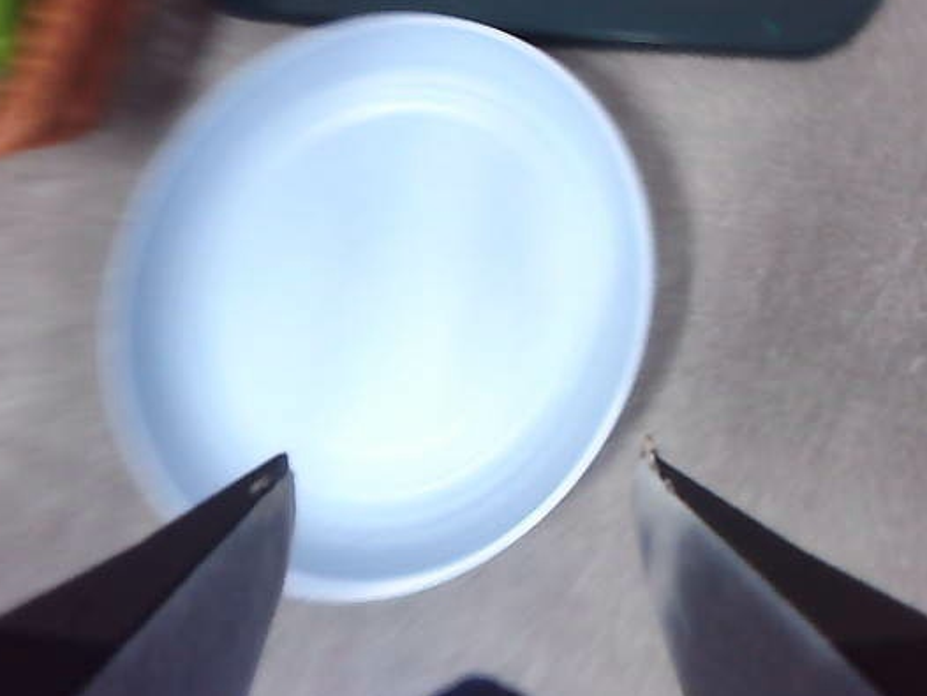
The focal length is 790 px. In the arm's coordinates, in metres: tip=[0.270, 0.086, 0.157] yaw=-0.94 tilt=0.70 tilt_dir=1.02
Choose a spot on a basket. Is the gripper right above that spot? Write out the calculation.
Basket: pixel (30, 78)
Where the gripper would land: (599, 529)
Gap right in the image ≈ -0.191 m
Gap up in the image ≈ 0.157 m
Image right, in the arm's axes = (cos(yaw), sin(yaw)) = (cos(-0.94), sin(-0.94)) = (0.590, -0.808)
Image up, in the arm's axes = (-sin(yaw), cos(yaw)) = (0.808, 0.590)
Move = gap right * image right + gap up * image up = -0.191 * (0.590, -0.808) + 0.157 * (0.808, 0.590) = (0.014, 0.247) m
Target = tip + move = (0.270, 0.086) + (0.014, 0.247) = (0.284, 0.333) m
Length of the move = sqrt(0.014^2 + 0.247^2) = 0.247 m
Lined up (within 0.02 m)? 0.247 >= 0.02, so no
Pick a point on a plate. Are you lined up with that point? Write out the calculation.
Plate: pixel (593, 166)
Where the gripper would land: (599, 529)
Gap right in the image ≈ 0.005 m
Gap up in the image ≈ 0.117 m
Image right, in the arm's axes = (cos(yaw), sin(yaw)) = (cos(-0.94), sin(-0.94)) = (0.590, -0.808)
Image up, in the arm's axes = (-sin(yaw), cos(yaw)) = (0.808, 0.590)
Move = gap right * image right + gap up * image up = 0.005 * (0.590, -0.808) + 0.117 * (0.808, 0.590) = (0.097, 0.065) m
Target = tip + move = (0.270, 0.086) + (0.097, 0.065) = (0.367, 0.151) m
Length of the move = sqrt(0.097^2 + 0.065^2) = 0.117 m
Lined up (within 0.02 m)? 0.117 >= 0.02, so no
